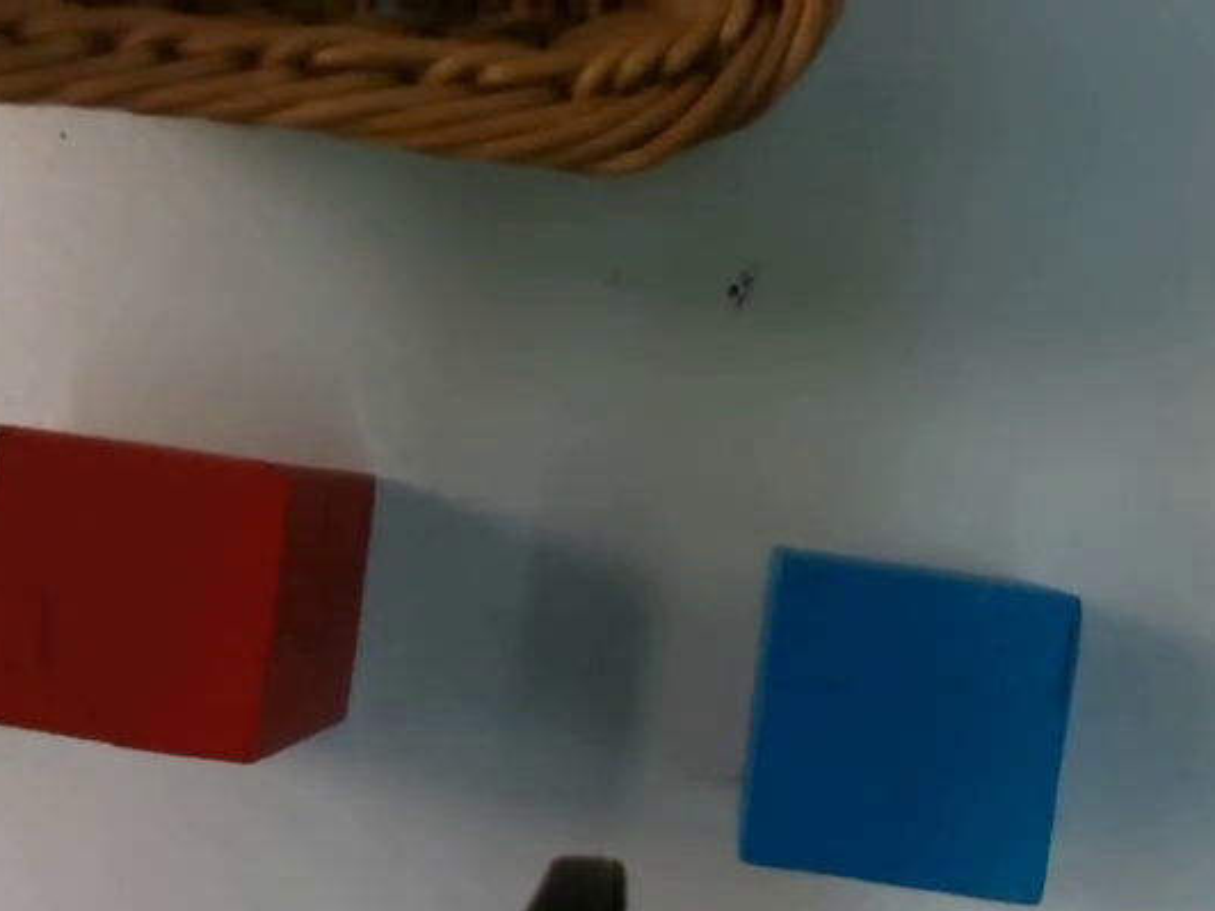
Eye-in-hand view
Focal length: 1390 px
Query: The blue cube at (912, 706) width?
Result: 49 mm
